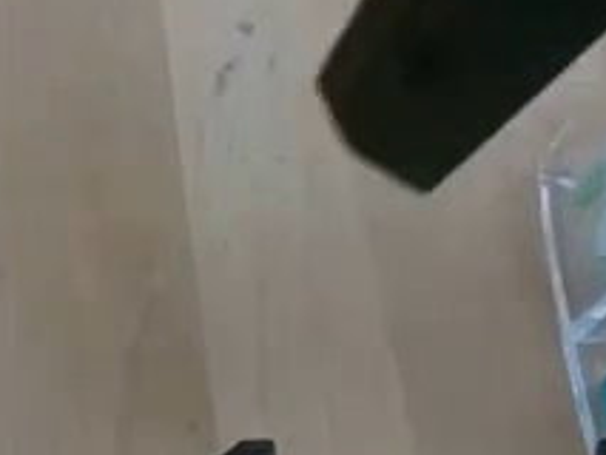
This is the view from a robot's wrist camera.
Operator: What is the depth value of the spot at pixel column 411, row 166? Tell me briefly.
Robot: It's 11.4 cm away.
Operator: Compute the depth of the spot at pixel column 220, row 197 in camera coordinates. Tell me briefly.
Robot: Roughly 23.9 cm from the viewpoint.
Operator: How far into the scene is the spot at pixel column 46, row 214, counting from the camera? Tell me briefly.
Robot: Looks like 22.6 cm.
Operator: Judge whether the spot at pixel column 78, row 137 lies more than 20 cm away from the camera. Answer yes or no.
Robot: Yes.
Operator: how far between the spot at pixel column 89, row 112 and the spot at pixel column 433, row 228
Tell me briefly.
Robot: Approximately 9.5 cm.
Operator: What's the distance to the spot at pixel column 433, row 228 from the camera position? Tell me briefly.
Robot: Maybe 24.9 cm.
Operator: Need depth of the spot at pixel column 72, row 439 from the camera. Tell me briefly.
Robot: Its depth is about 19.9 cm.
